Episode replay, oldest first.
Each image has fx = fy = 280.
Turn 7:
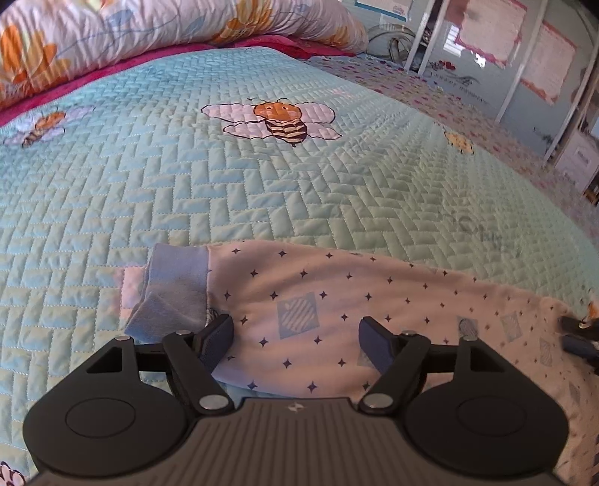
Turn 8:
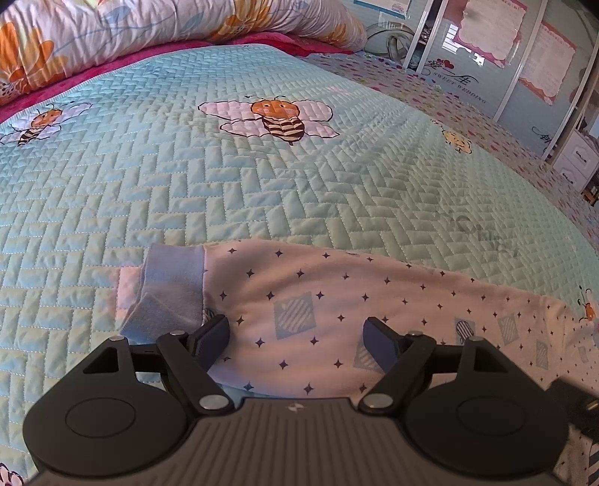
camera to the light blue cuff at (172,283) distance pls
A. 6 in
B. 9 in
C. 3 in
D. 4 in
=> A
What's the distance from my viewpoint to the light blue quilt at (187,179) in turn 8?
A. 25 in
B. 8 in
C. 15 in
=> B
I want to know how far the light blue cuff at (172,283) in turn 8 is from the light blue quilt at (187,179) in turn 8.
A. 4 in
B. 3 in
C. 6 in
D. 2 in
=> A
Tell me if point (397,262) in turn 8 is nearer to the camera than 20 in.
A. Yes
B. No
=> A
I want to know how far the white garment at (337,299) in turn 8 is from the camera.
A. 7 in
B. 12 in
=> A
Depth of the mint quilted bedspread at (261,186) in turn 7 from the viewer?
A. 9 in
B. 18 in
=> A
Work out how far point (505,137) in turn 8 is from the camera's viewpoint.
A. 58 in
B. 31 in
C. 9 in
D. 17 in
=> B
